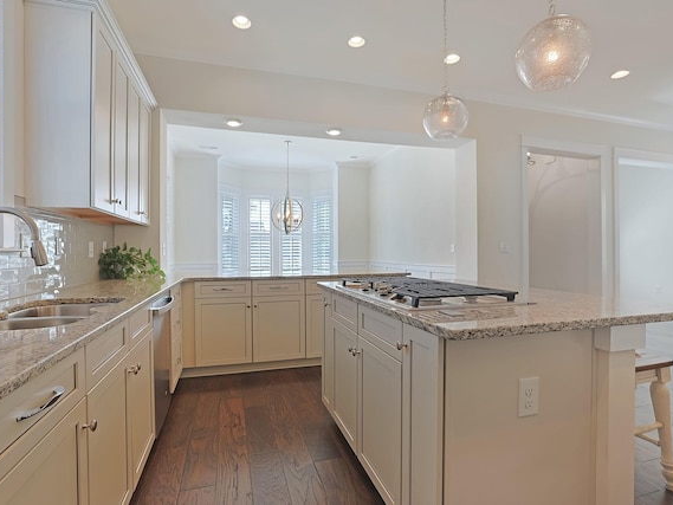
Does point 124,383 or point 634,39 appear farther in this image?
point 634,39

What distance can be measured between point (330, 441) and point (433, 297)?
48.9 inches

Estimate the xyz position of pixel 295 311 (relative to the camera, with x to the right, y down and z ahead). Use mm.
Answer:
(-399, 565, 3280)

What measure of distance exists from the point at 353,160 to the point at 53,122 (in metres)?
5.15

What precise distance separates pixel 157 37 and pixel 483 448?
3373 millimetres

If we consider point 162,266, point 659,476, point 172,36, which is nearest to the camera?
point 659,476

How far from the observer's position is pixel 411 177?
5.41 m

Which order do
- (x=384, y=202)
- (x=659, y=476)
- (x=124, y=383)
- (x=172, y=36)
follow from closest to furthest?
(x=124, y=383)
(x=659, y=476)
(x=172, y=36)
(x=384, y=202)

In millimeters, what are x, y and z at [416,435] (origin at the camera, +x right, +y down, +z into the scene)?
(283, 649, 1229)

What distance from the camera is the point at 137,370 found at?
1.55m

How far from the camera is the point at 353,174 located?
671 cm

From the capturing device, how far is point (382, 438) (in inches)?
58.6

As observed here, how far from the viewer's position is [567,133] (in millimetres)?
4218

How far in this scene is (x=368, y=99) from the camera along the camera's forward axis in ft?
11.2

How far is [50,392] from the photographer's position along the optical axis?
81 centimetres

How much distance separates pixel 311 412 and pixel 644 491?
179 cm

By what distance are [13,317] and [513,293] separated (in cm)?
212

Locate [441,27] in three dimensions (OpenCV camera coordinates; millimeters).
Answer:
(798, -1710, 2648)

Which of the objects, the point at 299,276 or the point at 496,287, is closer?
the point at 496,287

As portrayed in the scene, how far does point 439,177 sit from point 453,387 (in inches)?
159

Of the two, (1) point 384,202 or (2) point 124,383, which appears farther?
(1) point 384,202

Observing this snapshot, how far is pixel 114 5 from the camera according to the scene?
7.59 ft

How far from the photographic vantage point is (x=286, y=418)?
2346mm
